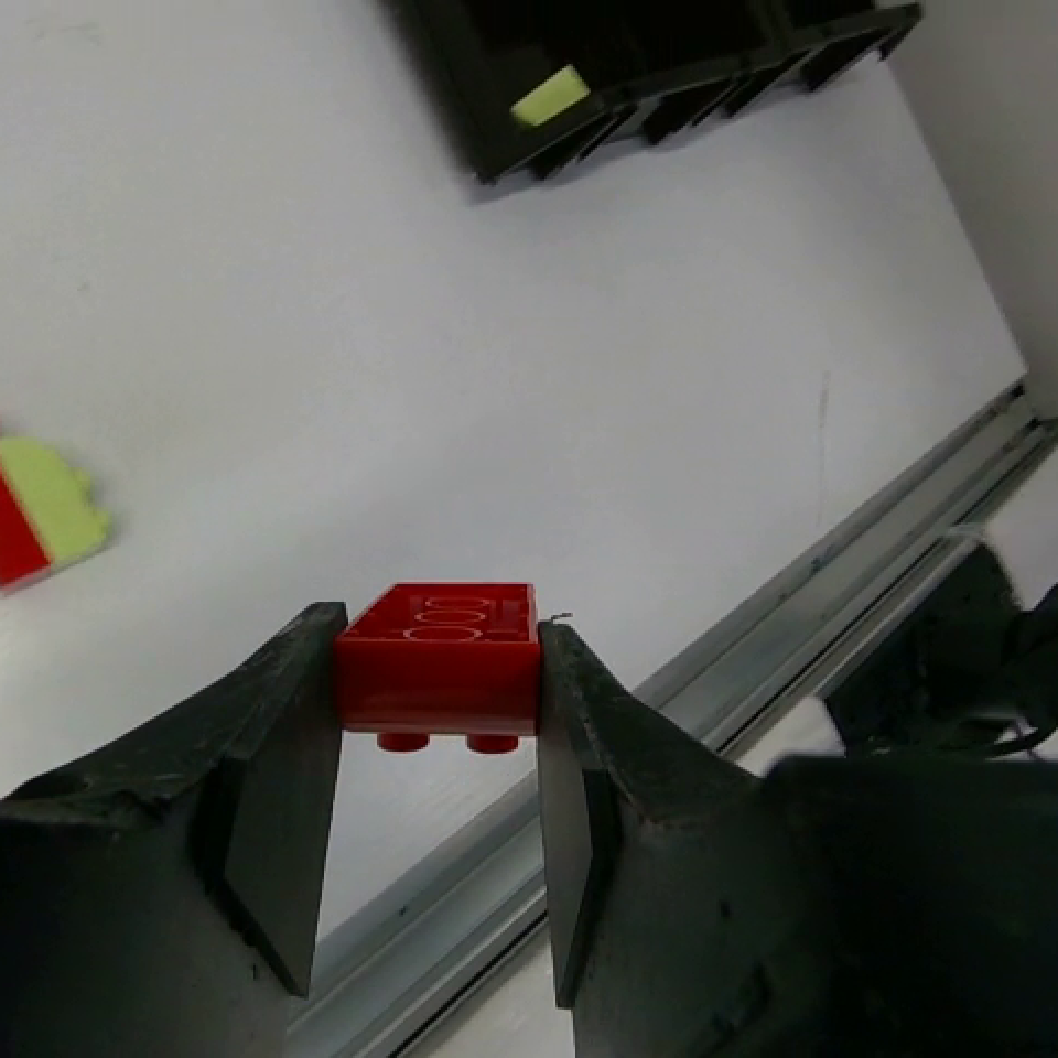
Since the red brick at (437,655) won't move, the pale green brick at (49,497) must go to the right in the image to meet it.
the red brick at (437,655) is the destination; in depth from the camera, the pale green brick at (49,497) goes closer
